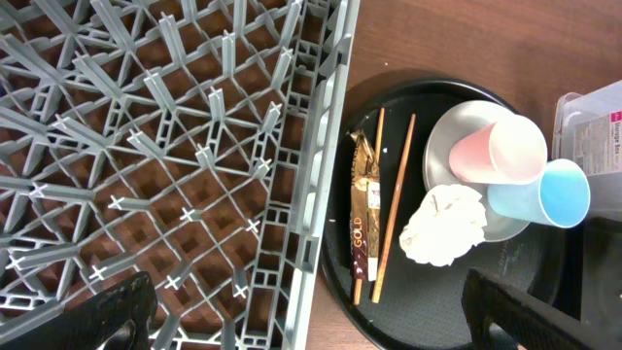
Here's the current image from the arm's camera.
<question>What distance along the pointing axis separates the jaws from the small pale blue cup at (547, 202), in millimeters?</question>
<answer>243 mm from the fingertips.</answer>
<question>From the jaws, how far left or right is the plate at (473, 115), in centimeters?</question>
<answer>Approximately 21.6 cm to the right.</answer>
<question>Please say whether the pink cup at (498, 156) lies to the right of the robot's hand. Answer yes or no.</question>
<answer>yes</answer>
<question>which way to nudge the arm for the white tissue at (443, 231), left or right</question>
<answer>I'd say right.</answer>
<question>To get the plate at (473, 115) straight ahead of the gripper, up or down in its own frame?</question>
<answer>In the gripper's frame, the vertical direction toward the plate at (473, 115) is down.</answer>
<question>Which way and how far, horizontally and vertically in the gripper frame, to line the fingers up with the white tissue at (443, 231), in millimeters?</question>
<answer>To center the white tissue at (443, 231) on the tool axis, the gripper moves 148 mm to the right and 139 mm down.</answer>
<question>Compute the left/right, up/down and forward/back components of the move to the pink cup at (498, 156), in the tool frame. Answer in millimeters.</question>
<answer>The hand-frame displacement from the fingertips to the pink cup at (498, 156) is 200 mm to the right, 57 mm down and 242 mm forward.</answer>
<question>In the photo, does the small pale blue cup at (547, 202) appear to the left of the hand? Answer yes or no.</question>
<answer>no</answer>
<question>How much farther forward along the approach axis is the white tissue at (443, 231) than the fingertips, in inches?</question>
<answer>Around 8.6 in forward.</answer>
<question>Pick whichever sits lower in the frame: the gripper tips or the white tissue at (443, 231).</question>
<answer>The gripper tips are lower in the frame.</answer>
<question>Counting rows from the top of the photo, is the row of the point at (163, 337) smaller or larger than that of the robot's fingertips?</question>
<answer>The row number is larger for the point at (163, 337).</answer>
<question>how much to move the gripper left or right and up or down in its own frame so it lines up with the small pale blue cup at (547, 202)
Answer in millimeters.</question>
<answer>The gripper should go 275 mm to the right and 116 mm down.</answer>
